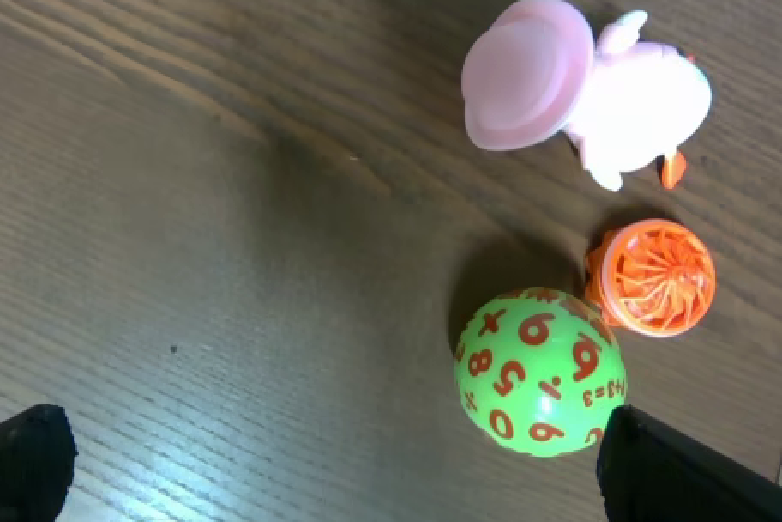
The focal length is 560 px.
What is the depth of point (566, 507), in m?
0.257
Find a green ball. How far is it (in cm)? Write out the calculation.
Position in the image: (541, 375)
Opposite edges: (521, 290), (559, 454)
Size in pixels = √((559 - 521)² + (454 - 290)²) = 168 px
Actual size ≈ 6.2 cm
Depth = focal length · actual size / size in pixels = 560 · 6.2 / 168 = 20.7 cm
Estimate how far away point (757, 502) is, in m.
0.063
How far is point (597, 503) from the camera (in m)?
0.258
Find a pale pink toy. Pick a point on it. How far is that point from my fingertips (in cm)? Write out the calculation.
Where the fingertips would meet: pixel (320, 437), depth ≈ 9.5 cm
Pale pink toy: pixel (621, 95), depth ≈ 23.5 cm
Ahead = object depth - fingertip depth = 23.5 - 9.5 = 14.0 cm
Right of the fingertips ≈ 12.7 cm
Down from the fingertips ≈ -9.5 cm
Distance = √(ahead² + right² + down²) = √(14.0² + 12.7² + (-9.5)²) = 21.2 cm
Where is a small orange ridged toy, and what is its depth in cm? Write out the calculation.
Position in the image: (652, 265)
Opposite edges: (590, 277), (715, 277)
Size in pixels = 715 - 590 = 125 px
Actual size ≈ 5.4 cm
Depth = focal length · actual size / size in pixels = 560 · 5.4 / 125 = 24.2 cm
